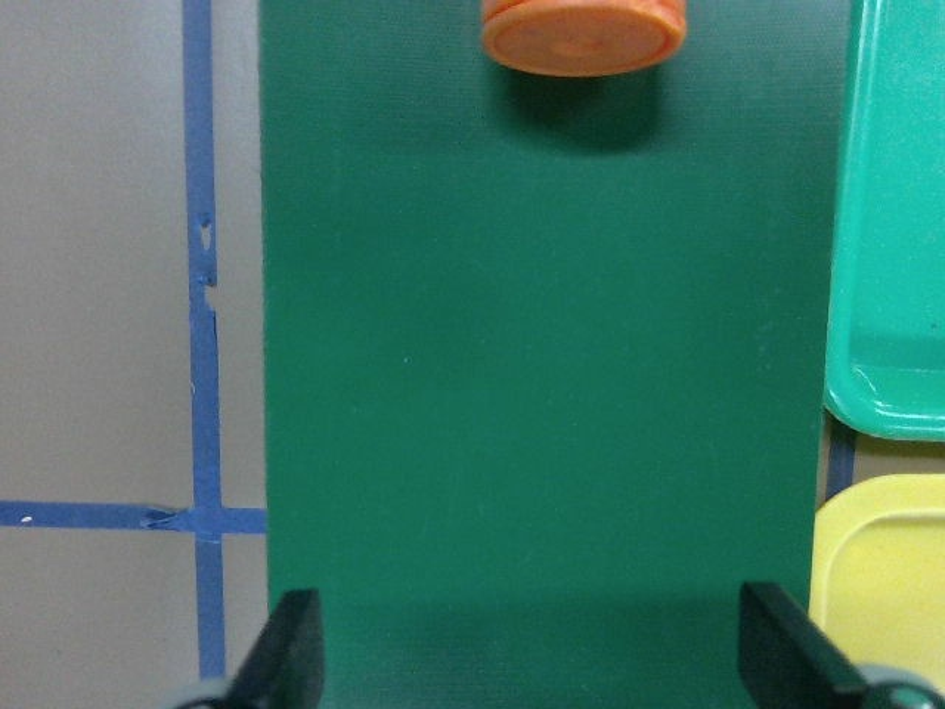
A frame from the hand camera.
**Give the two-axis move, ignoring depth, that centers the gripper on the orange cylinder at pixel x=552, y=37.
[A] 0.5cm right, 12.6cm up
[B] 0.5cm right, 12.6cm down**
A

